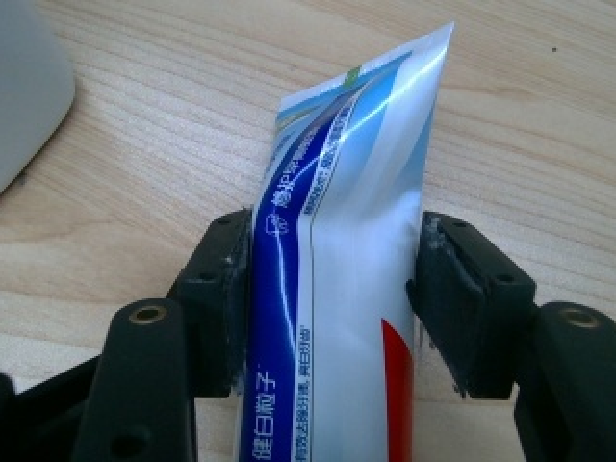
Prompt: Tell me if the spot at (122, 112) is beyond 12 inches from the camera. True or false?
Response: False.

Prompt: Quick check: how far is the spot at (122, 112) from the spot at (18, 110)?
Response: Approx. 1.2 inches.

Prompt: From where the camera stands, is the spot at (335, 410) or the spot at (18, 110) closer?
Response: The spot at (335, 410).

Prompt: What is the depth value of the spot at (384, 276)?
Response: Approx. 3.4 inches.

